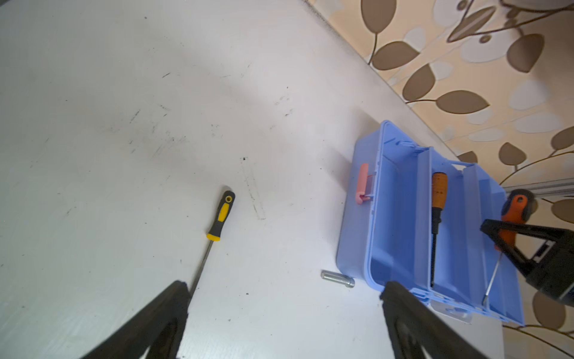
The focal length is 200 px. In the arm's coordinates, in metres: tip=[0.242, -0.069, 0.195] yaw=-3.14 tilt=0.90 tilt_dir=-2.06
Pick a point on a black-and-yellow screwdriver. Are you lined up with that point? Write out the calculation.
Black-and-yellow screwdriver: pixel (226, 203)
Going straight down, the gripper lands at: (207, 264)
Gap right in the image ≈ 0.012 m
Gap up in the image ≈ 0.068 m
Image right, in the arm's axes = (cos(yaw), sin(yaw)) = (cos(-3.14), sin(-3.14)) = (-1.000, -0.002)
Image up, in the arm's axes = (-sin(yaw), cos(yaw)) = (0.002, -1.000)
Move = gap right * image right + gap up * image up = 0.012 * (-1.000, -0.002) + 0.068 * (0.002, -1.000) = (-0.012, -0.068) m
Target = tip + move = (0.242, -0.069) + (-0.012, -0.068) = (0.230, -0.137) m
Length of the move = sqrt((-0.012)^2 + (-0.068)^2) = 0.069 m
Lined up (within 0.02 m)? 0.069 >= 0.02, so no
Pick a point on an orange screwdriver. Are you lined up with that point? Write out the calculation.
Orange screwdriver: pixel (517, 208)
Going straight down, the gripper lands at: (207, 264)
Gap right in the image ≈ 0.375 m
Gap up in the image ≈ 0.065 m
Image right, in the arm's axes = (cos(yaw), sin(yaw)) = (cos(-3.14), sin(-3.14)) = (-1.000, -0.002)
Image up, in the arm's axes = (-sin(yaw), cos(yaw)) = (0.002, -1.000)
Move = gap right * image right + gap up * image up = 0.375 * (-1.000, -0.002) + 0.065 * (0.002, -1.000) = (-0.375, -0.066) m
Target = tip + move = (0.242, -0.069) + (-0.375, -0.066) = (-0.133, -0.135) m
Length of the move = sqrt((-0.375)^2 + (-0.066)^2) = 0.381 m
Lined up (within 0.02 m)? 0.381 >= 0.02, so no
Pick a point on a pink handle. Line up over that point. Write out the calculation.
Pink handle: pixel (363, 171)
Going straight down, the gripper lands at: (207, 264)
Gap right in the image ≈ 0.202 m
Gap up in the image ≈ 0.123 m
Image right, in the arm's axes = (cos(yaw), sin(yaw)) = (cos(-3.14), sin(-3.14)) = (-1.000, -0.002)
Image up, in the arm's axes = (-sin(yaw), cos(yaw)) = (0.002, -1.000)
Move = gap right * image right + gap up * image up = 0.202 * (-1.000, -0.002) + 0.123 * (0.002, -1.000) = (-0.202, -0.123) m
Target = tip + move = (0.242, -0.069) + (-0.202, -0.123) = (0.040, -0.192) m
Length of the move = sqrt((-0.202)^2 + (-0.123)^2) = 0.237 m
Lined up before moving (within 0.02 m)? 0.237 >= 0.02, so no
